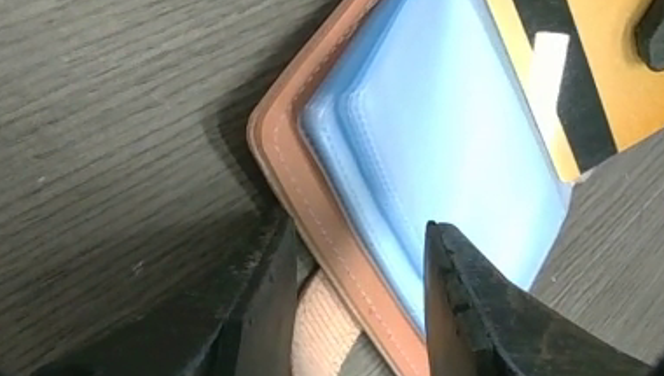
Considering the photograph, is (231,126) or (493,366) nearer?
(493,366)

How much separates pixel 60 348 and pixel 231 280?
0.118 feet

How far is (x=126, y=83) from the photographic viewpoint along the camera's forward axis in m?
0.12

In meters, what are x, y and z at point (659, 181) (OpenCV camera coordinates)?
(0.129, -0.003, 0.290)

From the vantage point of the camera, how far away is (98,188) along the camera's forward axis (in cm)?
12.5

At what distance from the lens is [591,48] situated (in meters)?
0.19

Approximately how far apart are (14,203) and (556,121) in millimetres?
141

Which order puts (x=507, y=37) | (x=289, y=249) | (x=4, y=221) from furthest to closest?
(x=507, y=37), (x=289, y=249), (x=4, y=221)

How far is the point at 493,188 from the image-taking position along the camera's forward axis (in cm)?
18.9

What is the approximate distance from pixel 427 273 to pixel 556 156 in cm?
9.4

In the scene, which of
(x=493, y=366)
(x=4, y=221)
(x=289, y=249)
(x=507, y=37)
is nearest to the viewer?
(x=493, y=366)

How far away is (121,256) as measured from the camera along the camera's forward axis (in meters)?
0.13

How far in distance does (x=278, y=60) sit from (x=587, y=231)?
14.8cm

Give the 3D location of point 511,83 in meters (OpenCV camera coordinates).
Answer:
(0.046, -0.027, 0.190)

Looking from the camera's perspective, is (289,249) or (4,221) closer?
(4,221)

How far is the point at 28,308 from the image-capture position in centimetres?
12.0

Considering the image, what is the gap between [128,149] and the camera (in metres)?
0.13

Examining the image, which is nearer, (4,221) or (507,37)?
(4,221)

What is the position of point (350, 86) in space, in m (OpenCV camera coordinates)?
(0.004, -0.019, 0.143)

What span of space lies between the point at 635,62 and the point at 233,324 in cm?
14.9

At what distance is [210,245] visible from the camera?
0.468 ft

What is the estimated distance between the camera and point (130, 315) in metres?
0.13

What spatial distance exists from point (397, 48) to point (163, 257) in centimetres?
6.2
